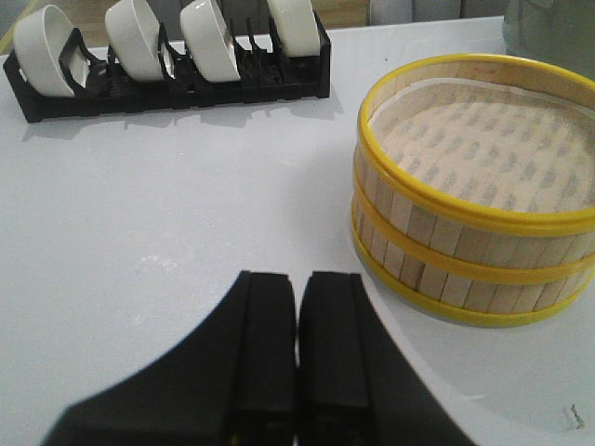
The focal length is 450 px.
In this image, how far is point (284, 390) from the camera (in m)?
0.075

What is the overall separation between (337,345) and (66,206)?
47.0cm

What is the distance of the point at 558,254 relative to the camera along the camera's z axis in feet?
1.014

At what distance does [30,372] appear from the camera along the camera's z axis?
13.71 inches

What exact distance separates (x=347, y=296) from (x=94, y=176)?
486 millimetres

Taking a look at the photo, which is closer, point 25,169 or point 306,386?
point 306,386

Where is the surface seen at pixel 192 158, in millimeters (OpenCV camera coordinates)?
(-126, -53, 545)

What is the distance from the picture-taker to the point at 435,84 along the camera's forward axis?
44.7cm

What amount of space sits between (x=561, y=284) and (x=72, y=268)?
0.410 m

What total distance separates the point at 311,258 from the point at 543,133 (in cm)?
23.5

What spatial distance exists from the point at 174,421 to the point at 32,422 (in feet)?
1.090

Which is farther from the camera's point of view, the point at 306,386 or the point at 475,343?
the point at 475,343

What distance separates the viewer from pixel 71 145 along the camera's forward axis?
0.565 m

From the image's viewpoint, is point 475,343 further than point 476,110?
No

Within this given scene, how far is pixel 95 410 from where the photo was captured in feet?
0.210

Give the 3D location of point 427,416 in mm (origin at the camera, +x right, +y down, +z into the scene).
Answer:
(19, 32, 69)

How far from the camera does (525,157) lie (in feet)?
1.261

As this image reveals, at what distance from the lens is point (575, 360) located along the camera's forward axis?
35.2cm

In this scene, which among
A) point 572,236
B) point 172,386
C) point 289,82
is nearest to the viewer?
point 172,386

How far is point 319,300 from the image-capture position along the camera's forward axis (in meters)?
0.101

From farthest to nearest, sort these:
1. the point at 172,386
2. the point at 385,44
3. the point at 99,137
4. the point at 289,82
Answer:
the point at 385,44 → the point at 289,82 → the point at 99,137 → the point at 172,386

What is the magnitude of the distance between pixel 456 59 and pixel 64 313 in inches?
16.50

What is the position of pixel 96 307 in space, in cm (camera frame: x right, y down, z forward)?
(-17.2, 8.9, 39.1)
